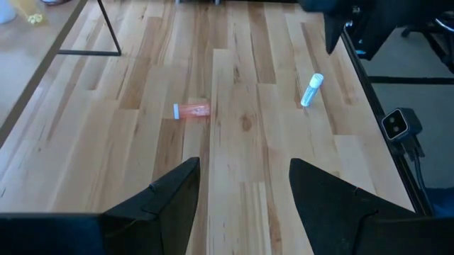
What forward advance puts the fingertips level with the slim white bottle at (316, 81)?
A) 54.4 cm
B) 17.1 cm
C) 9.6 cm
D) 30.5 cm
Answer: D)
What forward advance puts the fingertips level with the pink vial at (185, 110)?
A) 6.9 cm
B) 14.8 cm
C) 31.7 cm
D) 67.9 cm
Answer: C)
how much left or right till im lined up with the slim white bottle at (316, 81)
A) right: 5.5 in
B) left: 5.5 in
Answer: A)
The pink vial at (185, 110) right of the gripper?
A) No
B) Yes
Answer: A)
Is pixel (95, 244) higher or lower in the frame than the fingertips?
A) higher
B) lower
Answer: B)
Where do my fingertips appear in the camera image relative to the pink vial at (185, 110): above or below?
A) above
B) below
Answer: B)
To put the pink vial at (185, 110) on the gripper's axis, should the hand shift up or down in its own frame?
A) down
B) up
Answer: A)
